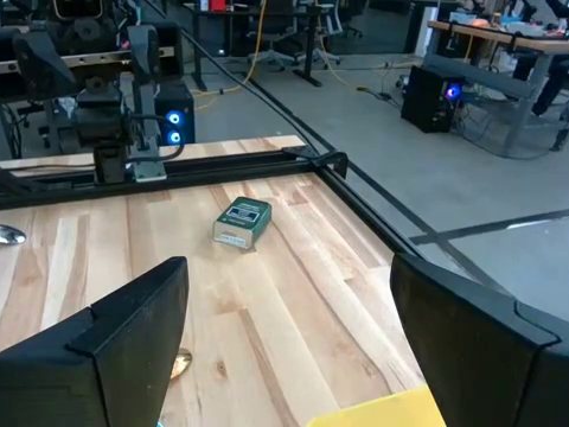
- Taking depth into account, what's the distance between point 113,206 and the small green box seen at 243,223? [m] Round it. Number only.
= 0.22
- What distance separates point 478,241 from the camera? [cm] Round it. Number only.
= 215
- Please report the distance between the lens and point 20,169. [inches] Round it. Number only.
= 26
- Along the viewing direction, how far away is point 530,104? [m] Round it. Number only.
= 2.98
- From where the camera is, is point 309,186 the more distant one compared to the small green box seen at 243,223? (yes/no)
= yes
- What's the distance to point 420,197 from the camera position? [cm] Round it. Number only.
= 251
